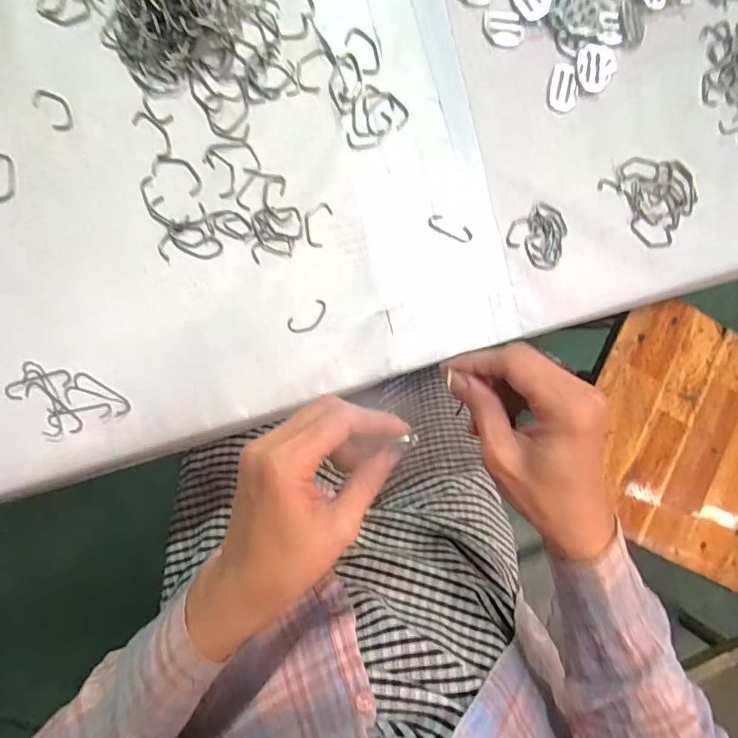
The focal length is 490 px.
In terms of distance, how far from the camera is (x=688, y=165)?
0.41 meters

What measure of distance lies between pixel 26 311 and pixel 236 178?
169 millimetres

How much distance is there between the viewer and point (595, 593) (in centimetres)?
26.9

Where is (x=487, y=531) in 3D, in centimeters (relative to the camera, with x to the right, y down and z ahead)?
(11.2, 15.3, 45.8)

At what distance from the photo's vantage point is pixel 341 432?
0.825 ft

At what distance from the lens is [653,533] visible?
0.59 metres

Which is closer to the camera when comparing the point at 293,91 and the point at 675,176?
the point at 293,91

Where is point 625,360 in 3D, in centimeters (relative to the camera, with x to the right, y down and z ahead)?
(30.5, -1.0, 57.9)

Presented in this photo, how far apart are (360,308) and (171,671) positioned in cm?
24.9

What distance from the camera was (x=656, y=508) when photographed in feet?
1.92

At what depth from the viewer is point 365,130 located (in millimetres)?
363

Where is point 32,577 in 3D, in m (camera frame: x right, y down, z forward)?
(-0.709, 0.439, 1.024)

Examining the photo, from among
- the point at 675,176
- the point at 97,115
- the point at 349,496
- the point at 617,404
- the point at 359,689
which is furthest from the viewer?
the point at 617,404

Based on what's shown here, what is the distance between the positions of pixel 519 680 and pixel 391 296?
29.4 cm

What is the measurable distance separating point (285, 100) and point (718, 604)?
1.62 m

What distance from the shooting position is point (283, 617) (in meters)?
0.35

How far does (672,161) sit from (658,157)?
0.01 m

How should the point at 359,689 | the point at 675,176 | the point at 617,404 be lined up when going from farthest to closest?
the point at 617,404
the point at 675,176
the point at 359,689

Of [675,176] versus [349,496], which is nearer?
[349,496]

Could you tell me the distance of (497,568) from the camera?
0.43 meters

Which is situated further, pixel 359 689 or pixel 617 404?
pixel 617 404

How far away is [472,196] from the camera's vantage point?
380 millimetres
